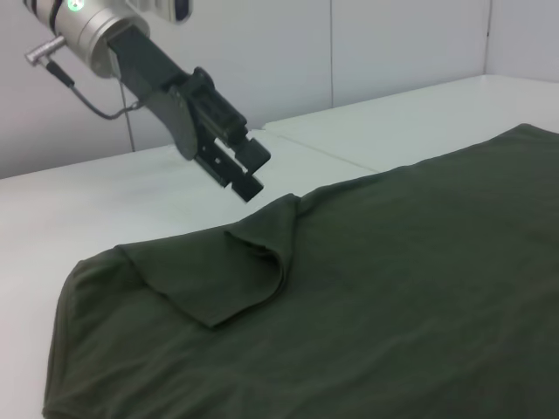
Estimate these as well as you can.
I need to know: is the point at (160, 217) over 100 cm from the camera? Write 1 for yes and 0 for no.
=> 0
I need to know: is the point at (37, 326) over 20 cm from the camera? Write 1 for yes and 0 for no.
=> 1
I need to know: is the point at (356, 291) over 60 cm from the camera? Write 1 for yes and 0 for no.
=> 0
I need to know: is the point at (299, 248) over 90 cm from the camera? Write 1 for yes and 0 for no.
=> 0
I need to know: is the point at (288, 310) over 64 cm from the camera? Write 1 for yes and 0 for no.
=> 0
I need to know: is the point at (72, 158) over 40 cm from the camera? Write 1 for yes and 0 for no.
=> 1
